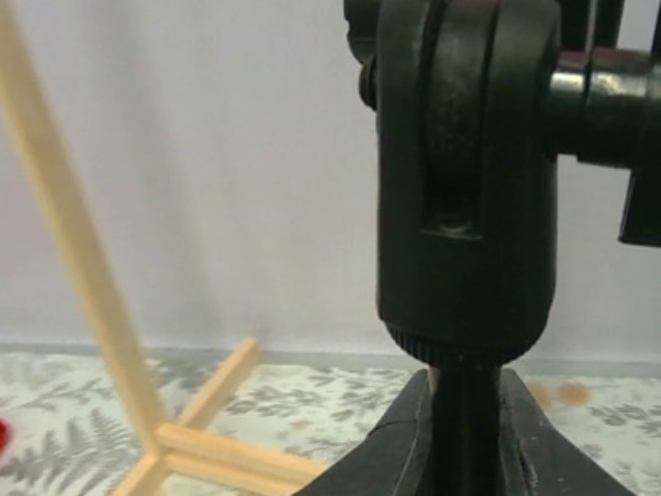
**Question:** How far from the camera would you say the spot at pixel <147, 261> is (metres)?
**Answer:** 0.684

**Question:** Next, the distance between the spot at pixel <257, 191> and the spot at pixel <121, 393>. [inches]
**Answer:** 7.5

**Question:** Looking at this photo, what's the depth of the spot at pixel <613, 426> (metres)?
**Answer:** 0.555

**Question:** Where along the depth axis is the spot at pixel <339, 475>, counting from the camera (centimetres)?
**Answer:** 8.9

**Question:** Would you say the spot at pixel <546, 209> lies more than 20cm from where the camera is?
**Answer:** no

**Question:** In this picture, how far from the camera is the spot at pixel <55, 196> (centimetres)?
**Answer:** 45.3

